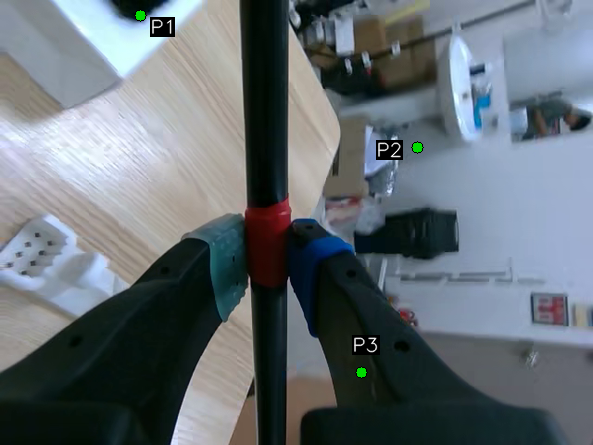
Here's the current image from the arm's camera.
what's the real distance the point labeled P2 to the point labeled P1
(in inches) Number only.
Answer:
92.3
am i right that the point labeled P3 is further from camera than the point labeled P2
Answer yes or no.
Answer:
No
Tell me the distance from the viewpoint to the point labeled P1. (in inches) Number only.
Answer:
9.2
